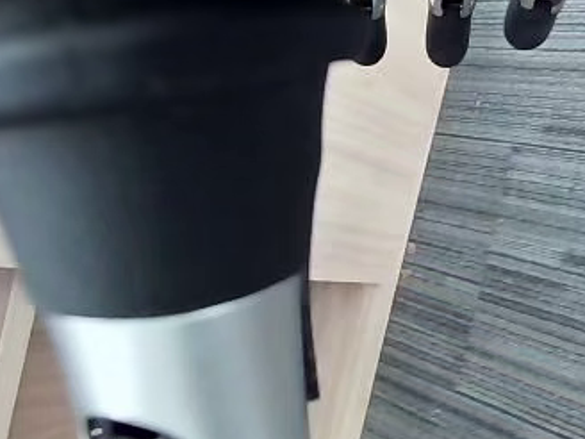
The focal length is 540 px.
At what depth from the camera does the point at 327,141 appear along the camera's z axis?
0.515 m

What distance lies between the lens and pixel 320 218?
537mm

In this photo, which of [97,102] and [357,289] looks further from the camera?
[357,289]

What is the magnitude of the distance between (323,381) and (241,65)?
677mm

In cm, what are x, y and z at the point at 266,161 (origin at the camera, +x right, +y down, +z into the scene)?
(-0.3, -0.7, 6.3)

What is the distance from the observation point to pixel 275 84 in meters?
0.061

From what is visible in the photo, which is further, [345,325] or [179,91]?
[345,325]

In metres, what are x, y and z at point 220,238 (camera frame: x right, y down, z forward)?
(-0.008, 0.002, 0.062)

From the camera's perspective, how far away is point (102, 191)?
2.29 inches

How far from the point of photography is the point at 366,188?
58.9 cm

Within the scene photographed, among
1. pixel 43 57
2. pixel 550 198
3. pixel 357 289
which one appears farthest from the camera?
pixel 357 289

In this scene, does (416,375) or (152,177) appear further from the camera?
(416,375)

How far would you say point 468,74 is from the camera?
64.9 cm

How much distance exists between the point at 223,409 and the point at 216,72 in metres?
0.038

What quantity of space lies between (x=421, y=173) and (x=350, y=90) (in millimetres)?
204

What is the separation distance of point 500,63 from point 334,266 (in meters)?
0.323

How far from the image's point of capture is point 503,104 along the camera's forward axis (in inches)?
24.06

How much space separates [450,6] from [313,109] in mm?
109

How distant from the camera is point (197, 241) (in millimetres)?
61

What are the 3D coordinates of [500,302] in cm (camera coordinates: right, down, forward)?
(23.9, 9.6, 59.3)

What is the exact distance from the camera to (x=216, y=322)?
0.063m

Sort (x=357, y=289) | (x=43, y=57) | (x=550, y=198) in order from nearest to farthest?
1. (x=43, y=57)
2. (x=550, y=198)
3. (x=357, y=289)
